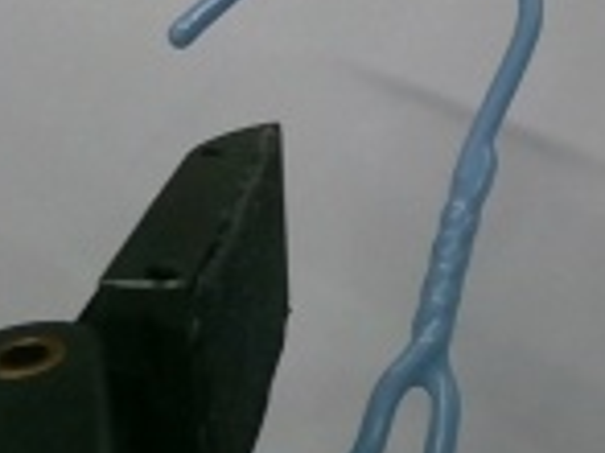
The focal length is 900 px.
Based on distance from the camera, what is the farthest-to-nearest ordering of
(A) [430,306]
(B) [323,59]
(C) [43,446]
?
(B) [323,59]
(A) [430,306]
(C) [43,446]

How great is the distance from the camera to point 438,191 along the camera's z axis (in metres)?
0.182

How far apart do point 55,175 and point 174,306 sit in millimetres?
151

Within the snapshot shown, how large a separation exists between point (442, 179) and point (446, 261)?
0.019m

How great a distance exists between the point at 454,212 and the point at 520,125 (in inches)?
0.96

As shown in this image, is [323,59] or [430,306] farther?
[323,59]

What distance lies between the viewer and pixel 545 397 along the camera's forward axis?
156 millimetres

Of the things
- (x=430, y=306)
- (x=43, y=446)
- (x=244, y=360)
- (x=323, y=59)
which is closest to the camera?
(x=43, y=446)

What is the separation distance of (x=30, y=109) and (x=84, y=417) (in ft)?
0.575

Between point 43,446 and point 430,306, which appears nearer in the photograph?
point 43,446

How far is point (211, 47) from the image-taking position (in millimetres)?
220

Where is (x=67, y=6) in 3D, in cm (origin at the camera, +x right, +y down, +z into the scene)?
(-6.1, -5.9, 24.3)

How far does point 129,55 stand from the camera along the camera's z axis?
0.744 ft

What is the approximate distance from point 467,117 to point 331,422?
0.228 feet

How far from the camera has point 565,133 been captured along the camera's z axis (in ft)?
0.591

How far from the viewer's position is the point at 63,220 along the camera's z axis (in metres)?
0.207

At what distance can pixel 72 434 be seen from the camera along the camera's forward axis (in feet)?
0.207

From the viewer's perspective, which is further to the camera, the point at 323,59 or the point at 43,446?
the point at 323,59

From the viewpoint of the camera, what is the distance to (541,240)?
0.171 m

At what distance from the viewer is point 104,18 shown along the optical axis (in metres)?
0.236

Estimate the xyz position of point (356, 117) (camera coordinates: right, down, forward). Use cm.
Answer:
(1.2, -2.4, 19.8)

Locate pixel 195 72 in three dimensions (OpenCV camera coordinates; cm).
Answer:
(-2.5, -3.8, 21.8)

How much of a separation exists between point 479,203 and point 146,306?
117 mm
